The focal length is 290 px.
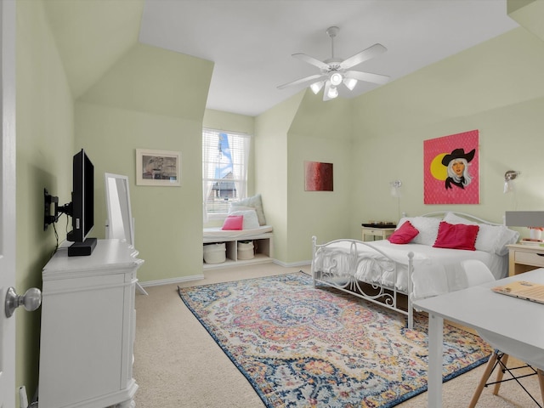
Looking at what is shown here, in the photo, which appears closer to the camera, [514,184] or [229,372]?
[229,372]

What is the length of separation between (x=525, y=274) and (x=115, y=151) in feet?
13.9

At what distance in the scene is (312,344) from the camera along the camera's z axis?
2273mm

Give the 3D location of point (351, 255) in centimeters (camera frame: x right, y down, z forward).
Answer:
(88, 57, 319)

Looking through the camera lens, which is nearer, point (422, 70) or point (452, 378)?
point (452, 378)

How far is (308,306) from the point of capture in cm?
308

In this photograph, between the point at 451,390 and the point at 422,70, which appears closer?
the point at 451,390

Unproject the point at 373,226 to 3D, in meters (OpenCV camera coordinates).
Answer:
(1.68, 0.37, 4.74)

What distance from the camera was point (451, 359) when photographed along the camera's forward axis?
2025 millimetres

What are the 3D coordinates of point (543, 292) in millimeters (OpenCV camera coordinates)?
(1271, 416, 1341)

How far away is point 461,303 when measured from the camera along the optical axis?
4.08ft

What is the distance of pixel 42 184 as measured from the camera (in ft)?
5.89

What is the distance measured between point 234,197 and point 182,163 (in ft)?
5.87

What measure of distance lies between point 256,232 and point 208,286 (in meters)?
1.60

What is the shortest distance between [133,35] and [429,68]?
3579 mm

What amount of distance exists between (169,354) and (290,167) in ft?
11.6

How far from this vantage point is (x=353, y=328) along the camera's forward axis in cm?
254

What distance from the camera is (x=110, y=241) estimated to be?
7.47 ft

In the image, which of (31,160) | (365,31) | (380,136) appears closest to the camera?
(31,160)

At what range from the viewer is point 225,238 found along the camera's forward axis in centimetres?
498

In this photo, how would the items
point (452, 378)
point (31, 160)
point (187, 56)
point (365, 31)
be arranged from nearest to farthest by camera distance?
point (31, 160), point (452, 378), point (365, 31), point (187, 56)

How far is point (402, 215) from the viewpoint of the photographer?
4.62 m

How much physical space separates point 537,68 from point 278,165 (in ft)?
11.7
